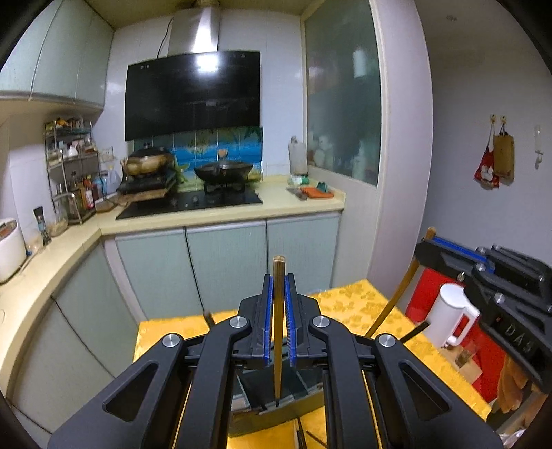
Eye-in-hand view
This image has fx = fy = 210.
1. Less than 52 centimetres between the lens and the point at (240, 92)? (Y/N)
N
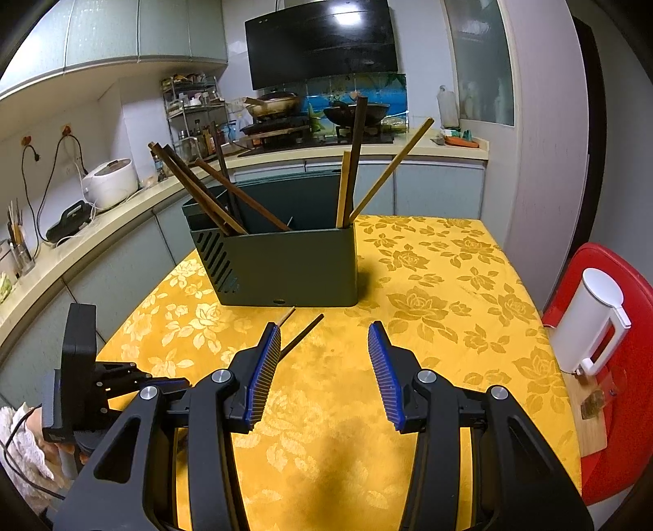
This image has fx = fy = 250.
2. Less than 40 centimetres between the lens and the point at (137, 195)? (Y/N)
N
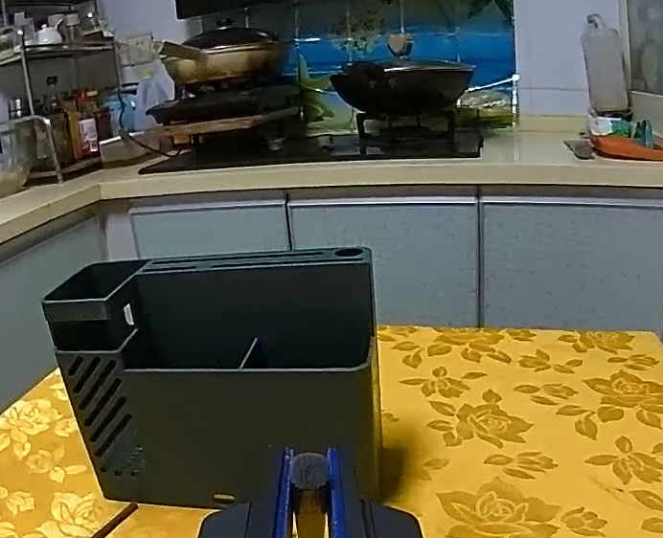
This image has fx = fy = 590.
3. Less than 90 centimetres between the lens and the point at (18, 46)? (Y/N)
N
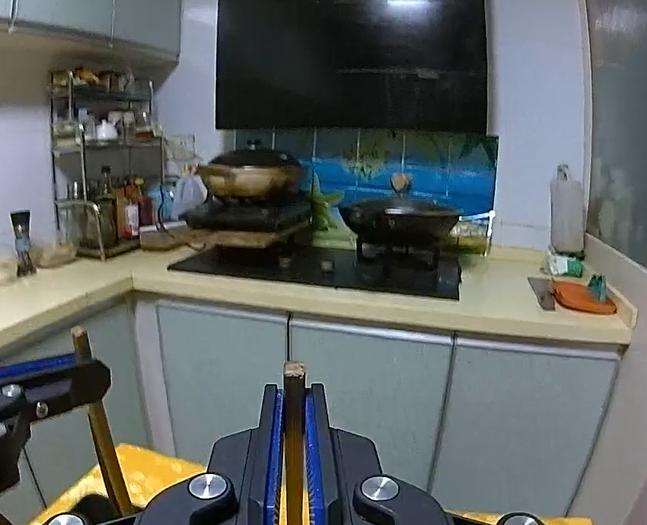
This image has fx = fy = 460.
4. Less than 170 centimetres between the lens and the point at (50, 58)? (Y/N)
Y
